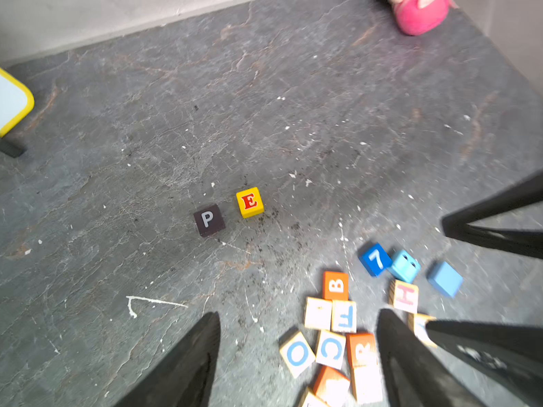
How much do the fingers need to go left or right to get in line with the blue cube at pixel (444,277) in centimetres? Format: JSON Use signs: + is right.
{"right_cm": 19.0}

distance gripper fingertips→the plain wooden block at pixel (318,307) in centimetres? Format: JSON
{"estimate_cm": 19.0}

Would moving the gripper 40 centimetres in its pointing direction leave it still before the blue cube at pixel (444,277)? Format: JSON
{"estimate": false}

